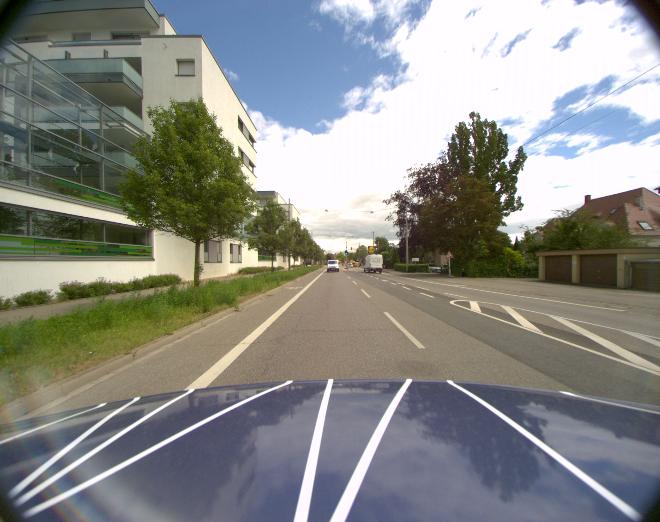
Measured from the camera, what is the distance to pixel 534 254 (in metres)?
25.1

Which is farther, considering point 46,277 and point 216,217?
point 46,277

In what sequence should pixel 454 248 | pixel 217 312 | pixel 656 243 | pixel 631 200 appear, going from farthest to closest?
pixel 631 200, pixel 656 243, pixel 454 248, pixel 217 312

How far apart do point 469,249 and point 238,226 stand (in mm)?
23139

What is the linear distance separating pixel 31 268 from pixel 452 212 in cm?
2924

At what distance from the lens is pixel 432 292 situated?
14.2 m

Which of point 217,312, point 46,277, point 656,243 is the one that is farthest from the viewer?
point 656,243

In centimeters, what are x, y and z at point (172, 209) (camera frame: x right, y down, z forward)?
(-475, -161, 693)

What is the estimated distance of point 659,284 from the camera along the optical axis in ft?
43.3

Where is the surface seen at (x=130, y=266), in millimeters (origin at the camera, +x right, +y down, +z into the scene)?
(-12061, 161, 13945)

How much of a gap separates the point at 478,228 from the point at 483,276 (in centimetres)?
656

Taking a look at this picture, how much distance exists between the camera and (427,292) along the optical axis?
13959 millimetres

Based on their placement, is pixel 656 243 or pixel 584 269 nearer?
pixel 584 269

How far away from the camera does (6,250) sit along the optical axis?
8751mm

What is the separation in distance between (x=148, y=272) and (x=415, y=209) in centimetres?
4177

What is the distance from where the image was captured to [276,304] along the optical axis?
9747 millimetres

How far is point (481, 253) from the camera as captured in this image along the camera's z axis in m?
25.8

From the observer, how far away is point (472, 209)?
75.9ft

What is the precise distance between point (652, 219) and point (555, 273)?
25.2 metres

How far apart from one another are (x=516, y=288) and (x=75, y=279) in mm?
26621

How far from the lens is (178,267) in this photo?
18.2m

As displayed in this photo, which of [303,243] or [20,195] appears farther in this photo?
[303,243]

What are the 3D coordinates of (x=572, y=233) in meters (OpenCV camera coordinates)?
(23.81, -2.95, 22.92)
